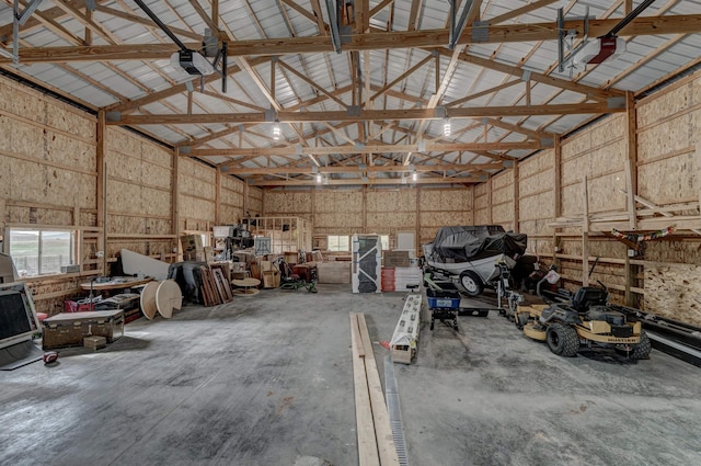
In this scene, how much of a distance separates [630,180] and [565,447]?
6747 millimetres

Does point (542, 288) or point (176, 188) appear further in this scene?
point (176, 188)

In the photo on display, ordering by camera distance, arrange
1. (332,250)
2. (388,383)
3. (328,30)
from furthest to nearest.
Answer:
1. (332,250)
2. (328,30)
3. (388,383)

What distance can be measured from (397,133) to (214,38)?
10.4m

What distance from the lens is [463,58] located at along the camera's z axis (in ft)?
24.3

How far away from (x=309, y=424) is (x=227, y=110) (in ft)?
32.5

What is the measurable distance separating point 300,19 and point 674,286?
1017cm

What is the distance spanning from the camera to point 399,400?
3457mm

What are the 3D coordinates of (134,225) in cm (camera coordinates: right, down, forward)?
(-675, -24, 945)

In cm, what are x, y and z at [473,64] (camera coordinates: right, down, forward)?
(306, -418, 751)

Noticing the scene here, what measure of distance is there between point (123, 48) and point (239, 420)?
627cm

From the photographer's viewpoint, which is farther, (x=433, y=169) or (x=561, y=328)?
(x=433, y=169)

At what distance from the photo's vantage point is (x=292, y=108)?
30.7ft

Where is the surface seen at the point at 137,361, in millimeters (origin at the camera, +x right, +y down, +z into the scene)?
(-3251, 1956, 4621)

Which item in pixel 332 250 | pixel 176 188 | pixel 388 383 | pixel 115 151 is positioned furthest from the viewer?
pixel 332 250

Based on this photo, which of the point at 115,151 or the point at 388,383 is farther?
the point at 115,151

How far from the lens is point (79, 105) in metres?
7.67

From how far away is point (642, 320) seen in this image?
6.18 metres

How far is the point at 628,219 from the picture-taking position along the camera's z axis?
636 cm

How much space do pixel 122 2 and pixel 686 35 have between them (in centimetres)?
1003

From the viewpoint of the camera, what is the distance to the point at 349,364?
14.6 ft

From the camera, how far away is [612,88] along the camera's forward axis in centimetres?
725

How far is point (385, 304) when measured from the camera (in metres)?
8.54
